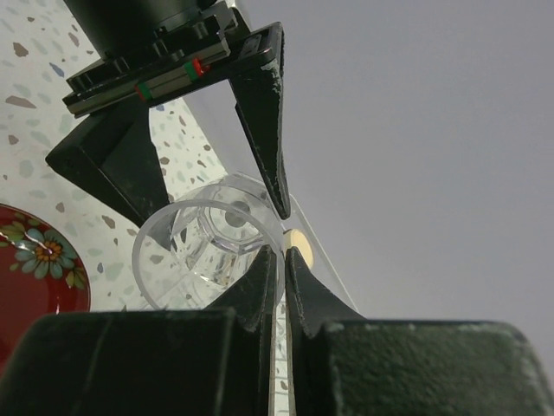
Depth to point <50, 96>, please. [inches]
15.3 in
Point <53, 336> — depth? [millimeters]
33 mm
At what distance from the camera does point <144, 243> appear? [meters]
0.145 m
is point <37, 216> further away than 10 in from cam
Yes
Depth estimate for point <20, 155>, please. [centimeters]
33.3 cm
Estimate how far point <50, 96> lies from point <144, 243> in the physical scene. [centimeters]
35.2 cm
